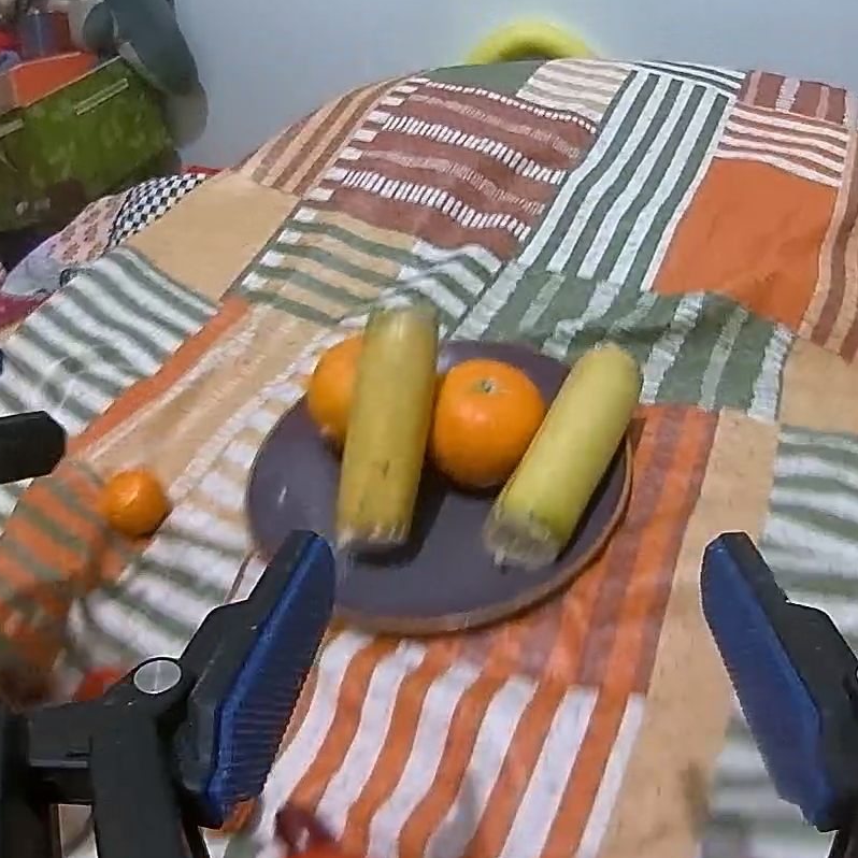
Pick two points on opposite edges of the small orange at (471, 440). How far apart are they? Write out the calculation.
True size ≈ 6.2 cm
Edges: (451, 481), (509, 366)
Size in the image = √((509 - 451)² + (481 - 366)²) = 129 px
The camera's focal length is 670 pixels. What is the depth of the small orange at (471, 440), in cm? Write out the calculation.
Distance from the camera = focal length × true size / size in the image = 670 × 6.2 / 129 = 32.2 cm
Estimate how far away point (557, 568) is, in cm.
27.2
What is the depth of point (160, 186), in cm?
88.7
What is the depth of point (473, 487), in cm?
32.8
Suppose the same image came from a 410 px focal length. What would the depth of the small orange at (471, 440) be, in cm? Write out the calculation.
Distance from the camera = focal length × true size / size in the image = 410 × 6.2 / 129 = 19.7 cm
